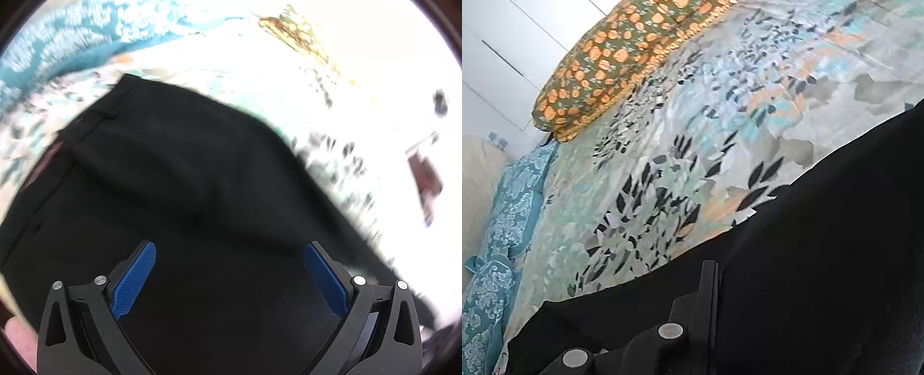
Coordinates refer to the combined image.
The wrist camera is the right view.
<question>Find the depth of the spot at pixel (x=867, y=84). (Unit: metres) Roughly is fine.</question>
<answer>0.32 metres</answer>
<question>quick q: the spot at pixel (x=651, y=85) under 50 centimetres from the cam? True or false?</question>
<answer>False</answer>
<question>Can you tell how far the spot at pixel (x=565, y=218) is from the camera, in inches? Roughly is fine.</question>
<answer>32 inches</answer>
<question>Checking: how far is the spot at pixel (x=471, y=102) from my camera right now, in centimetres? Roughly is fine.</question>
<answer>195 centimetres</answer>
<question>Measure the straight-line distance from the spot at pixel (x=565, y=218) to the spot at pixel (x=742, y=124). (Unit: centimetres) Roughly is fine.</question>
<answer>59 centimetres</answer>
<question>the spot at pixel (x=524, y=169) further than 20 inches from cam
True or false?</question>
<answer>True</answer>
